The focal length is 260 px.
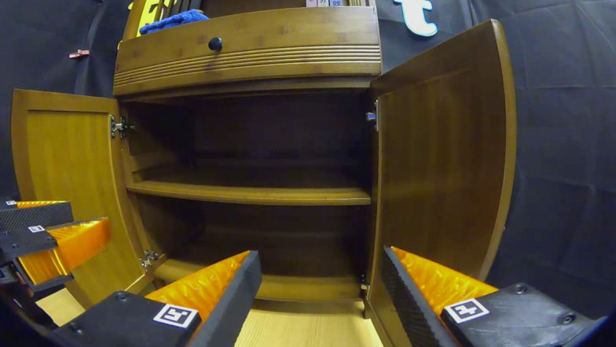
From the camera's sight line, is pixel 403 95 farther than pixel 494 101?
Yes

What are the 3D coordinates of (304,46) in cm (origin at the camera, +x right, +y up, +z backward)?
(-0.7, 23.9, -36.9)

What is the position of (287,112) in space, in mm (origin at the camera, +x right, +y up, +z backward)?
(-69, 223, -799)

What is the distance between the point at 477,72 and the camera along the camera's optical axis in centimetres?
13.5

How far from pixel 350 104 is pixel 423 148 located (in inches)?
23.00

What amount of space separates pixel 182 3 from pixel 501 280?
1.779 m

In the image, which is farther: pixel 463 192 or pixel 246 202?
pixel 246 202

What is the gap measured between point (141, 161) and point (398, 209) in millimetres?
598

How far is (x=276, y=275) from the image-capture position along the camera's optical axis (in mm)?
636

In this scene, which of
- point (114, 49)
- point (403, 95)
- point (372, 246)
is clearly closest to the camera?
point (403, 95)

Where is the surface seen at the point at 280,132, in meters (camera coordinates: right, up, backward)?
(-0.092, 0.151, -0.814)

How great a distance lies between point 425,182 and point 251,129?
674mm

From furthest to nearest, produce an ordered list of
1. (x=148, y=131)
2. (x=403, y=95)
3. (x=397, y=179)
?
(x=148, y=131) → (x=397, y=179) → (x=403, y=95)

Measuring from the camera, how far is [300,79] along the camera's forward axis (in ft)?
1.283

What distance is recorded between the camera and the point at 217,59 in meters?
0.382

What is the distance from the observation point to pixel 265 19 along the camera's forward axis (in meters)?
0.363

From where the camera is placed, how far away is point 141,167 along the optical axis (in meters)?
0.543

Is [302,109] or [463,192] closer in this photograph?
[463,192]

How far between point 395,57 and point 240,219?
3.086 ft

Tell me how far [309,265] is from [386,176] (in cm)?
44.4

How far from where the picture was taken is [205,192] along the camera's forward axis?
0.485 metres

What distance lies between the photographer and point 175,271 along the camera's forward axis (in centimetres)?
58.2

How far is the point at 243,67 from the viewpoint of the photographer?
38.4cm
